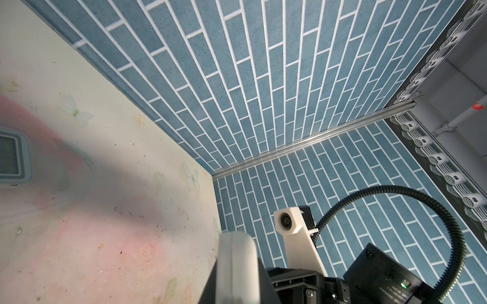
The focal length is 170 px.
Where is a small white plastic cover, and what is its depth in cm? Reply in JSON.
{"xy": [237, 264], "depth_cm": 6.7}
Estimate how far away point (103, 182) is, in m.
0.265
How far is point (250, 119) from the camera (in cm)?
59.5
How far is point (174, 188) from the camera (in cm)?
46.0
